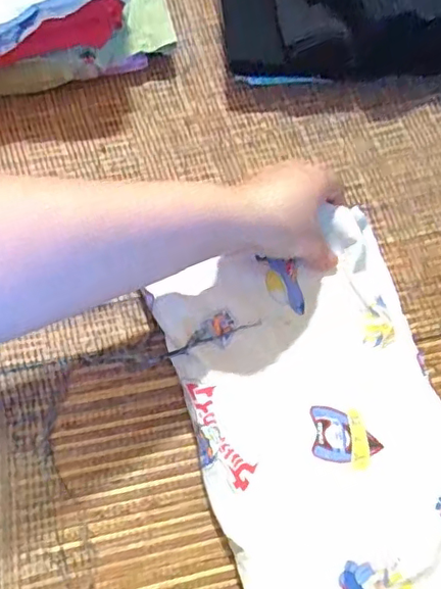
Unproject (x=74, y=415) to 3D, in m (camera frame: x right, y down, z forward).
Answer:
(-0.101, 0.084, 0.391)

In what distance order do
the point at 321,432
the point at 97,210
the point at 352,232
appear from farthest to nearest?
the point at 352,232
the point at 321,432
the point at 97,210

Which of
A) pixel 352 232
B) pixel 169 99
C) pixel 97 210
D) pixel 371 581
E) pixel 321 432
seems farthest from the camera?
pixel 169 99

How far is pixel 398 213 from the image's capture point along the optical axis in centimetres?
48.6

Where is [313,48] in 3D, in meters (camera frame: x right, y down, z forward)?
(0.072, -0.192, 0.488)

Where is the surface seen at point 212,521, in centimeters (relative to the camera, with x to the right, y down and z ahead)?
(-0.5, 15.1, 38.2)

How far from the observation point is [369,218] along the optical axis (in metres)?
0.48

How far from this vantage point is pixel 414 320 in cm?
45.4

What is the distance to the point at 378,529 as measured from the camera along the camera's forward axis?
1.249ft

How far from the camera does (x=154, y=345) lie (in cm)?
42.0

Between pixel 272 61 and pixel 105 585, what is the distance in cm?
41.1

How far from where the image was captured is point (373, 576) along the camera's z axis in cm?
36.5

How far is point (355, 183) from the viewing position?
1.624ft

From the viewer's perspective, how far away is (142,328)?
423mm

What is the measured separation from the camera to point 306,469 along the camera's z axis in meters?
0.39

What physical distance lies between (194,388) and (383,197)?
226 mm

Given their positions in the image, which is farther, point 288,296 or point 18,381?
point 288,296

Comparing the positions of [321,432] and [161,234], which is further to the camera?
[321,432]

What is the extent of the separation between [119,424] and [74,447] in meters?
0.04

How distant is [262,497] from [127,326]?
0.15m

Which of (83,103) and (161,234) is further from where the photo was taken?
(83,103)

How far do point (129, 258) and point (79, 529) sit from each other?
0.18m

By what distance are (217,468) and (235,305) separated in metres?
0.12
